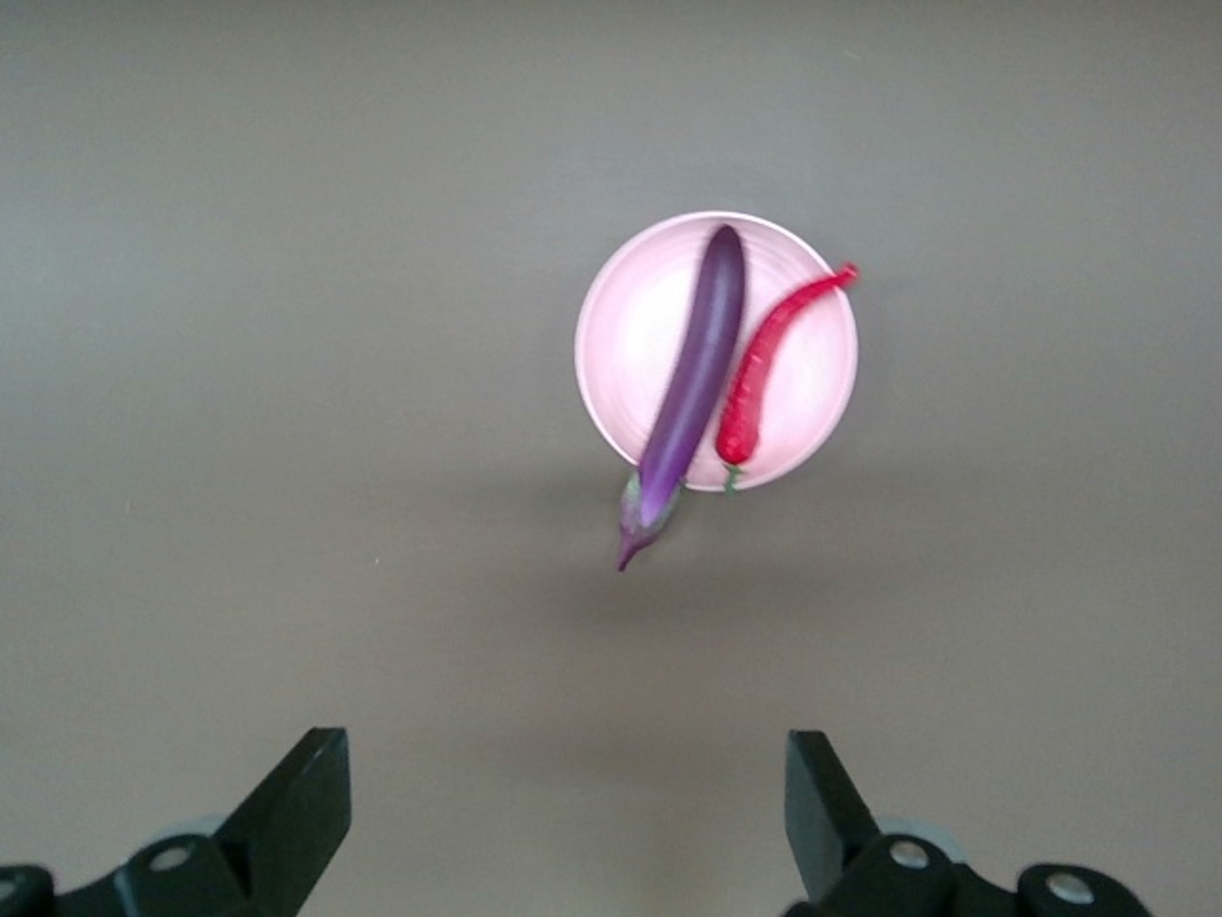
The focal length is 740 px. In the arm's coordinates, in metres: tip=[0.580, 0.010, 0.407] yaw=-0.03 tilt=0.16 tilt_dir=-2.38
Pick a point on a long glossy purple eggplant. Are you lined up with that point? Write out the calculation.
Long glossy purple eggplant: at (701, 371)
Going straight down, the gripper lands at: (661, 449)
Offset right in the image ≈ 0.028 m
Offset up in the image ≈ 0.054 m
Image right, in the arm's axes = (cos(yaw), sin(yaw)) = (cos(-0.03), sin(-0.03)) = (1.000, -0.030)
Image up, in the arm's axes = (-sin(yaw), cos(yaw)) = (0.030, 1.000)
Move = offset right × image right + offset up × image up = 0.028 × (1.000, -0.030) + 0.054 × (0.030, 1.000) = (0.030, 0.053) m
New position = tip + move = (0.580, 0.010) + (0.030, 0.053) = (0.610, 0.063) m
Length of the move = √(0.030² + 0.053²) = 0.061 m
Lined up (within 0.02 m)? 0.061 ≥ 0.02, so no
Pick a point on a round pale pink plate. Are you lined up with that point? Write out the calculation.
Round pale pink plate: at (638, 300)
Going straight down, the gripper lands at: (661, 449)
Offset right in the image ≈ -0.017 m
Offset up in the image ≈ 0.104 m
Image right, in the arm's axes = (cos(yaw), sin(yaw)) = (cos(-0.03), sin(-0.03)) = (1.000, -0.030)
Image up, in the arm's axes = (-sin(yaw), cos(yaw)) = (0.030, 1.000)
Move = offset right × image right + offset up × image up = -0.017 × (1.000, -0.030) + 0.104 × (0.030, 1.000) = (-0.014, 0.105) m
New position = tip + move = (0.580, 0.010) + (-0.014, 0.105) = (0.566, 0.115) m
Length of the move = √((-0.014)² + 0.105²) = 0.106 m
Lined up (within 0.02 m)? 0.106 ≥ 0.02, so no
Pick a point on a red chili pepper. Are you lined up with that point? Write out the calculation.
Red chili pepper: at (745, 405)
Going straight down, the gripper lands at: (661, 449)
Offset right in the image ≈ 0.059 m
Offset up in the image ≈ 0.028 m
Image right, in the arm's axes = (cos(yaw), sin(yaw)) = (cos(-0.03), sin(-0.03)) = (1.000, -0.030)
Image up, in the arm's axes = (-sin(yaw), cos(yaw)) = (0.030, 1.000)
Move = offset right × image right + offset up × image up = 0.059 × (1.000, -0.030) + 0.028 × (0.030, 1.000) = (0.060, 0.026) m
New position = tip + move = (0.580, 0.010) + (0.060, 0.026) = (0.640, 0.036) m
Length of the move = √(0.060² + 0.026²) = 0.065 m
Lined up (within 0.02 m)? 0.065 ≥ 0.02, so no
